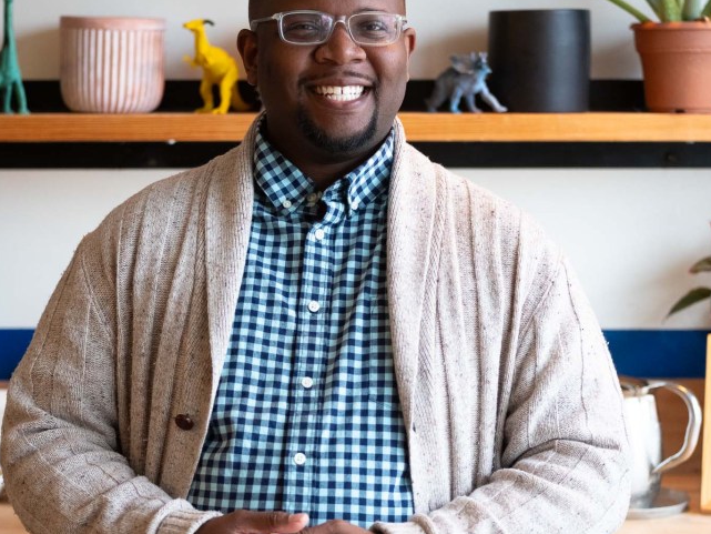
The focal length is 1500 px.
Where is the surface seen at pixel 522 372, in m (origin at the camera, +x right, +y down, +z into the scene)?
(0.18, 0.11, 1.62)

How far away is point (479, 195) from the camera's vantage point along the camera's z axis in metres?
1.71

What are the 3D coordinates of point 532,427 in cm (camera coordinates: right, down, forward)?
(19, 17, 160)

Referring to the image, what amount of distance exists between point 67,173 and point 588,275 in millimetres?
974

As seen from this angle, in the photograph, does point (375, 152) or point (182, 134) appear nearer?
point (375, 152)

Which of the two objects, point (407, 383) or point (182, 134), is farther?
point (182, 134)

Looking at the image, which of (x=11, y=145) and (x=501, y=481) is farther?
(x=11, y=145)

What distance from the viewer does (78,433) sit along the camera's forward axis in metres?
1.63

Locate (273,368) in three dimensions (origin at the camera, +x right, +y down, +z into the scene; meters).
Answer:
(-0.09, 0.11, 1.62)

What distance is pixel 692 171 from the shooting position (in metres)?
2.73

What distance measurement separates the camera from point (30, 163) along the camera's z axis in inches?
108

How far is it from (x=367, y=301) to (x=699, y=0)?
47.1 inches

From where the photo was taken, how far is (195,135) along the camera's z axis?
8.26ft

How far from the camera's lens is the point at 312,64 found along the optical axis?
1597 millimetres

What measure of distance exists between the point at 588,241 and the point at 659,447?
462 mm

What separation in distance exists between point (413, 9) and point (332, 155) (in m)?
1.13

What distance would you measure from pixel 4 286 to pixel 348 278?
1285mm

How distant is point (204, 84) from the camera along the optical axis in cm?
262

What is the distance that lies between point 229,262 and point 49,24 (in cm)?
124

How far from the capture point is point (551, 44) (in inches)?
99.7

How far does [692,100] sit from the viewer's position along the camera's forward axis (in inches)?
99.0
